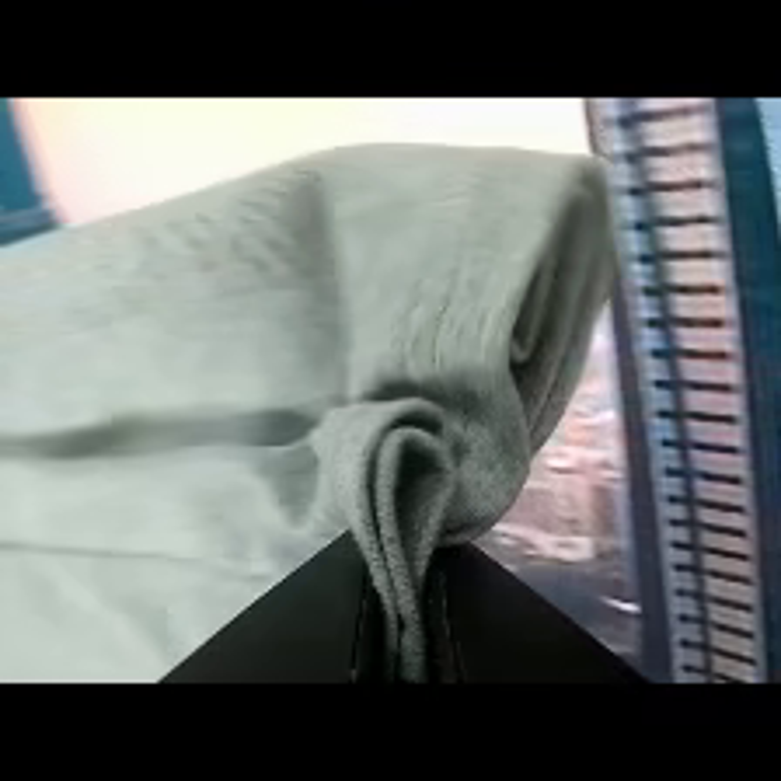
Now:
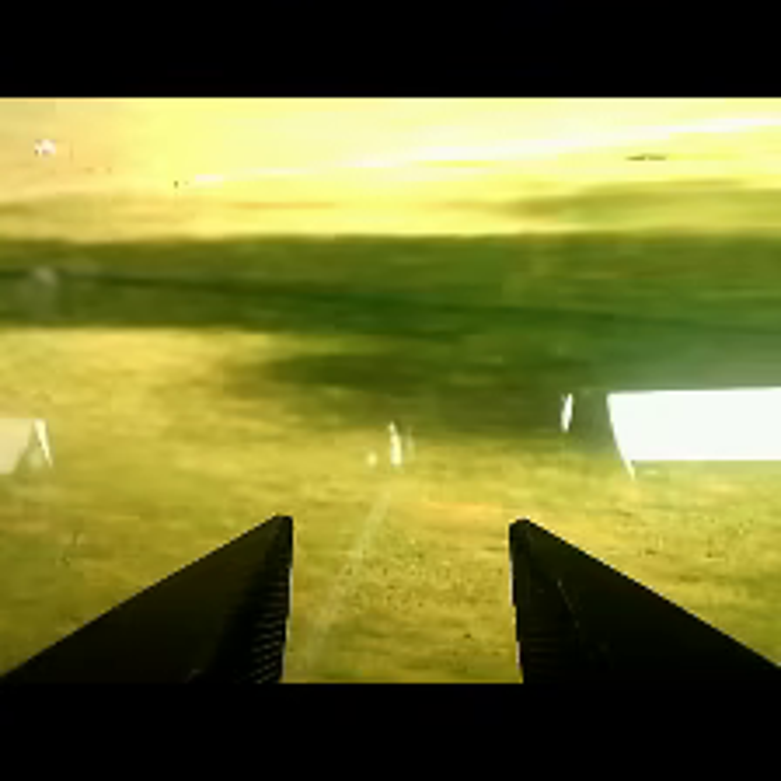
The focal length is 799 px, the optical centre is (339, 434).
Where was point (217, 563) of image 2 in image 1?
on the gripper
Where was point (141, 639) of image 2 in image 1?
on the gripper
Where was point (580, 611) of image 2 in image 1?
on the gripper
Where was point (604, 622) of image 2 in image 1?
on the gripper
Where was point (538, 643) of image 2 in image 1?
on the gripper
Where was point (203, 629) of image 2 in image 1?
on the gripper
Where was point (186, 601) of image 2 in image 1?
on the gripper
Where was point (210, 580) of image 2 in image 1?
on the gripper
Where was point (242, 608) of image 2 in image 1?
on the gripper
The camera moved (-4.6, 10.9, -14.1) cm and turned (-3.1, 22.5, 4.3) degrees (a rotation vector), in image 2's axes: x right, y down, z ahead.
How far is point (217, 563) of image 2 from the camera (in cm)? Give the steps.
Match in image 1: it moves with the camera, so can't triangulate
Depth ~ 14.4 cm
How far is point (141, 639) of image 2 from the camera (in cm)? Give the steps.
Match in image 1: it moves with the camera, so can't triangulate
Depth ~ 11.4 cm
